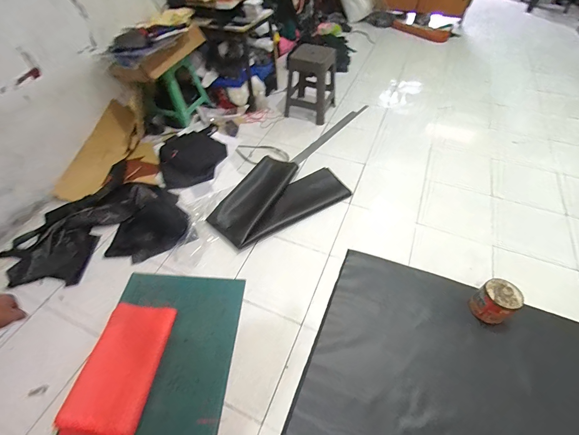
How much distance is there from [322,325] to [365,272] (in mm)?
365

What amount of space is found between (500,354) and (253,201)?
4.717 ft

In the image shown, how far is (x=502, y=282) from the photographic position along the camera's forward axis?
1.230 m

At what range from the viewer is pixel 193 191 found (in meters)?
1.852

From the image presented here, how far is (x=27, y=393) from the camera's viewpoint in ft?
3.727

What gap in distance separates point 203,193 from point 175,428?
1.227m

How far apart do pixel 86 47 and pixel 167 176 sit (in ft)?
3.201

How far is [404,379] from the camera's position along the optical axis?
1.140 meters

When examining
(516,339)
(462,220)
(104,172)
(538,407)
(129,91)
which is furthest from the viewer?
(104,172)

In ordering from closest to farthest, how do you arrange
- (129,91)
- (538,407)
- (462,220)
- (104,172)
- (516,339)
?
(538,407) → (516,339) → (462,220) → (129,91) → (104,172)

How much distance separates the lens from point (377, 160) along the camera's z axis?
208.0 centimetres

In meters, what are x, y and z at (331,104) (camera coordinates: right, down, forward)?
(0.369, -0.981, 2.477)

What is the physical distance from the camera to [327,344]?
1238mm

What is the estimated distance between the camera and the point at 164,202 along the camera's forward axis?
5.648 ft

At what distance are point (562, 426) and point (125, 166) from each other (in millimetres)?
2541

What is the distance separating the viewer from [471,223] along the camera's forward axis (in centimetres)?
164.0

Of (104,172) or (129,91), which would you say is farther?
(104,172)

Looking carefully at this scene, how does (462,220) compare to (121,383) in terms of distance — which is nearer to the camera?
(121,383)

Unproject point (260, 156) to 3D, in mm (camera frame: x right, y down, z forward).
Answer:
(-211, -440, 2059)

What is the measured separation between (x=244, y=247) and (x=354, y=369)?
0.801 m

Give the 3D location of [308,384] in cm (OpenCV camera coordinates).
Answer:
(7.6, 67.0, 113.9)

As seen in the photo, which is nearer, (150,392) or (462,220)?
(150,392)

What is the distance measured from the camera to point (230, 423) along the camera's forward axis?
3.533 feet
